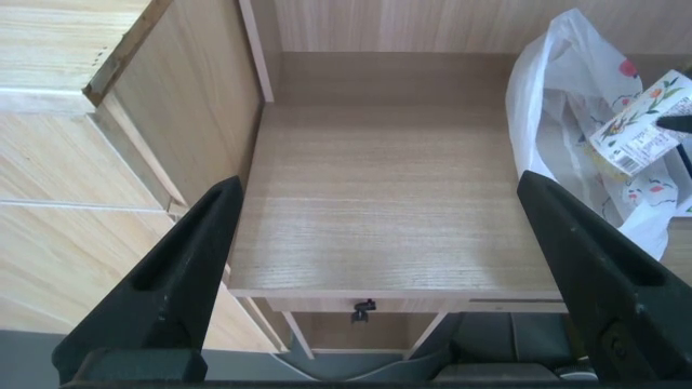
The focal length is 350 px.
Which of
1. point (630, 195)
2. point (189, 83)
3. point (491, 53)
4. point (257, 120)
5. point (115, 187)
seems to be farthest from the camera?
point (491, 53)

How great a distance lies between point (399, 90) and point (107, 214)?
0.480 metres

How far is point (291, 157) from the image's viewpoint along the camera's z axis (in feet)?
1.758

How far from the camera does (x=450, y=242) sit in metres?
0.459

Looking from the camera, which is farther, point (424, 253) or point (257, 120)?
point (257, 120)

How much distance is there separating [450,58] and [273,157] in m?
0.399

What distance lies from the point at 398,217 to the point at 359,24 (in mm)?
377

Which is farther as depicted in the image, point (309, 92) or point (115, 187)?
point (309, 92)

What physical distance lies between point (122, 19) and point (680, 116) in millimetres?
567

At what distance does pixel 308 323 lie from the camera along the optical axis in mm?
856

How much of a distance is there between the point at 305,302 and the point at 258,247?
0.384ft

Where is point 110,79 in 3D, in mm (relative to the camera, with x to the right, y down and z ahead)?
(-168, -88, 254)

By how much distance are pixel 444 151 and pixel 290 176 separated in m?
0.240

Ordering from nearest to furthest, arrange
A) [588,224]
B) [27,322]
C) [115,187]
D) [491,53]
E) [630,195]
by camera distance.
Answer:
[588,224] < [115,187] < [630,195] < [491,53] < [27,322]

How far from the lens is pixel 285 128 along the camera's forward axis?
0.571m

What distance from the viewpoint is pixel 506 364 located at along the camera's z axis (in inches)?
39.22

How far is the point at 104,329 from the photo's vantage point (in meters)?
0.071

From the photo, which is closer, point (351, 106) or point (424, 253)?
point (424, 253)

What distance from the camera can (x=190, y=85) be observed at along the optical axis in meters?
0.370

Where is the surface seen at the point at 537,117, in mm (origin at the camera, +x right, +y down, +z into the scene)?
(240, -103, 429)

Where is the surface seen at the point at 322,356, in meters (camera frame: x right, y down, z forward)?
(-0.059, 0.452, 1.023)

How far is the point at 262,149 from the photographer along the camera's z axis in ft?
1.788

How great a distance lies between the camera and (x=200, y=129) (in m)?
0.400
